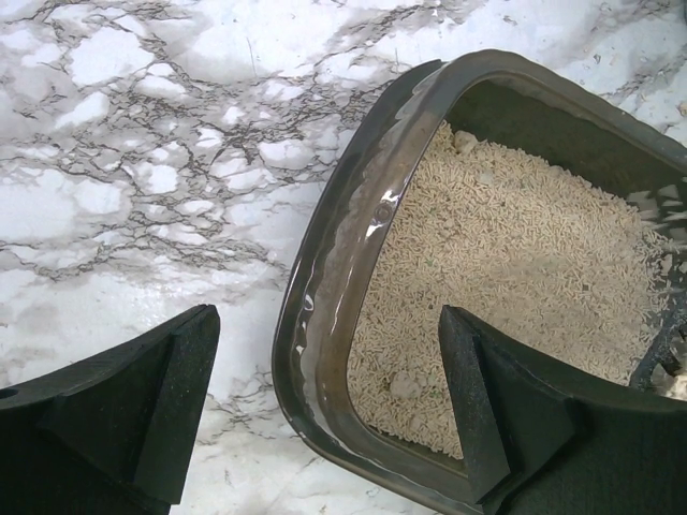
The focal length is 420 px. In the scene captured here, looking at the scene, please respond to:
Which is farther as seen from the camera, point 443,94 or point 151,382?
point 443,94

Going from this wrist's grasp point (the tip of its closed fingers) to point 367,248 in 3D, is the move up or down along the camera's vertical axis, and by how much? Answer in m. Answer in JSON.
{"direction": "up", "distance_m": 0.025}

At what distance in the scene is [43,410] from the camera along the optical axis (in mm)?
63

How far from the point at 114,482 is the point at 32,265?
267 millimetres

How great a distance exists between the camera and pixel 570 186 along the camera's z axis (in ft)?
1.041

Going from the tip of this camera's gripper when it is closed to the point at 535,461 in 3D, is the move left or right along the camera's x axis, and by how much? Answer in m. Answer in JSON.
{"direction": "right", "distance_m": 0.041}

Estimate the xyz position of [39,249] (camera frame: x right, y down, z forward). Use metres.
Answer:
(-0.212, -0.009, 0.286)

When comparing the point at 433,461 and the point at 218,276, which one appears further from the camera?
the point at 218,276

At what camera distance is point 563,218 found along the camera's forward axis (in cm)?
31.3

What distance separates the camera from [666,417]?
1.79 inches

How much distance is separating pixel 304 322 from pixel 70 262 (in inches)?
7.38

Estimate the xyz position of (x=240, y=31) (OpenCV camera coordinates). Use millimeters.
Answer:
(-79, -173, 312)

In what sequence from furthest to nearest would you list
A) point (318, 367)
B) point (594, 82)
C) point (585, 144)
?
point (594, 82) > point (585, 144) > point (318, 367)

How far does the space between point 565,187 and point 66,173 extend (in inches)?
14.31

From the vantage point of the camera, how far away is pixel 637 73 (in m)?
0.343

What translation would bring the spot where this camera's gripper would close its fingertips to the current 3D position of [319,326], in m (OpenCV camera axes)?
(-0.006, 0.011, 0.047)

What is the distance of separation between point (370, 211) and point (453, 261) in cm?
12.6

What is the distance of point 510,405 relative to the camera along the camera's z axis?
8.7cm

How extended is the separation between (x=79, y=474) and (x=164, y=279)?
23.7 cm

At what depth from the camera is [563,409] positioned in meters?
0.066

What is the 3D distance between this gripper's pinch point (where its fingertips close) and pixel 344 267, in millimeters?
49

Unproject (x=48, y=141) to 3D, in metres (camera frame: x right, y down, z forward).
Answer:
(-0.210, -0.085, 0.292)

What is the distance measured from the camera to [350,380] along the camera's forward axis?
0.278 meters

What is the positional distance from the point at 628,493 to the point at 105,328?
308mm

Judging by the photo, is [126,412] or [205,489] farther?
[205,489]

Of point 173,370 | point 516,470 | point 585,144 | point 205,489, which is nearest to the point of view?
point 516,470

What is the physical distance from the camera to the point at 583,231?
0.314 m
